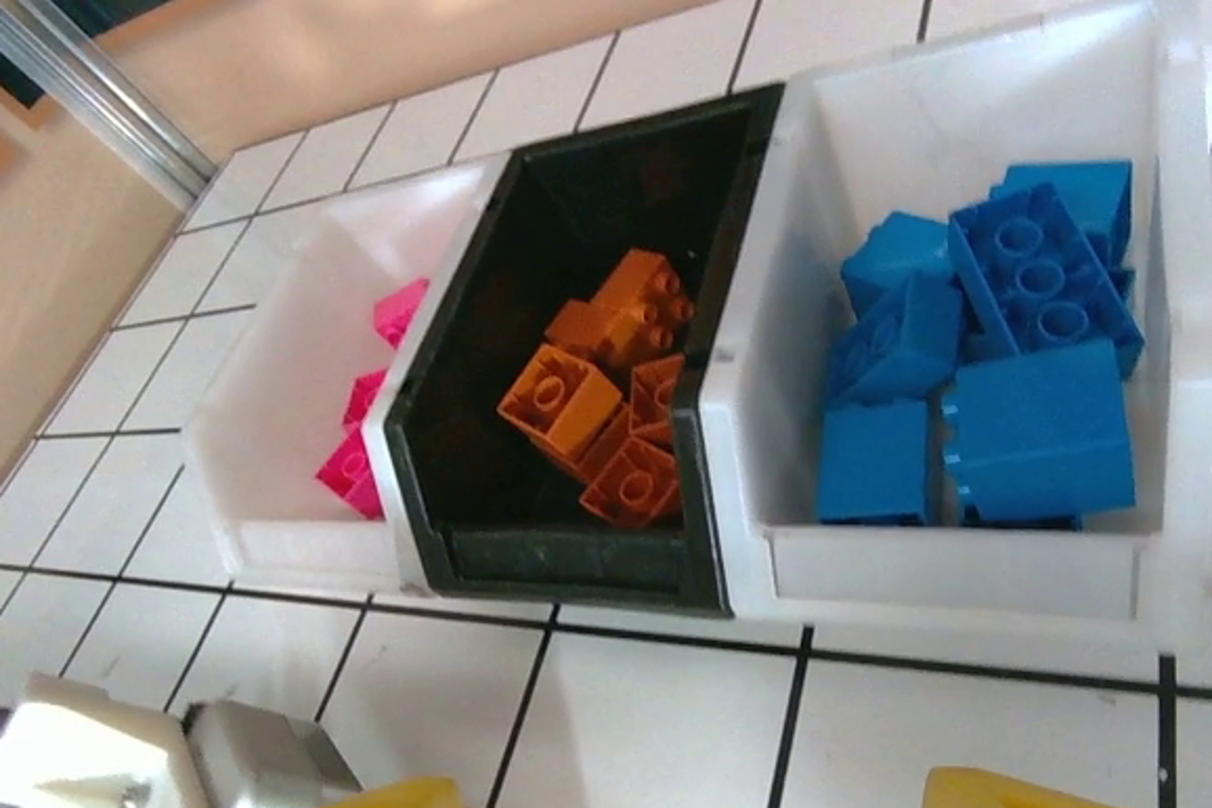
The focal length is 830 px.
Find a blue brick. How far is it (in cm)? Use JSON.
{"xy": [1036, 450], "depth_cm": 20.1}
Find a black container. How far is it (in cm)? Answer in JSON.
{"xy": [663, 183], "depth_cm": 32.5}
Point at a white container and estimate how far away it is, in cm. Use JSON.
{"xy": [911, 131], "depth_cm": 27.9}
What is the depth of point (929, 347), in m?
0.243
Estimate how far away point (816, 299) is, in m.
0.274
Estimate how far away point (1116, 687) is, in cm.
21.9
